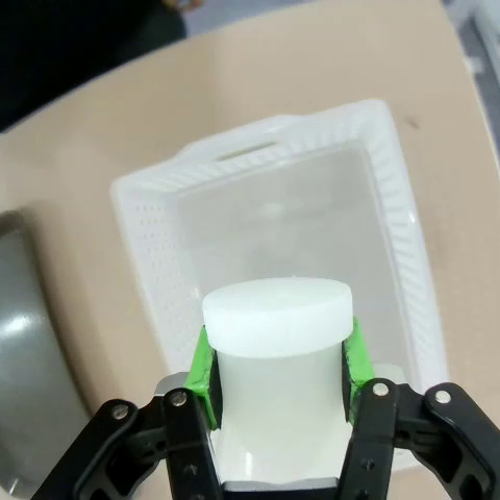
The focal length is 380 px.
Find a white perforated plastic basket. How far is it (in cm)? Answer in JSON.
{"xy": [280, 195], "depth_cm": 33.3}
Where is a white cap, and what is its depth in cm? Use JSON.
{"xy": [273, 317], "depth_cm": 12.1}
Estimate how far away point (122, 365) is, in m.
0.376
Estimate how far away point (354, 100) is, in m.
0.315
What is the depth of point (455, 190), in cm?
31.4
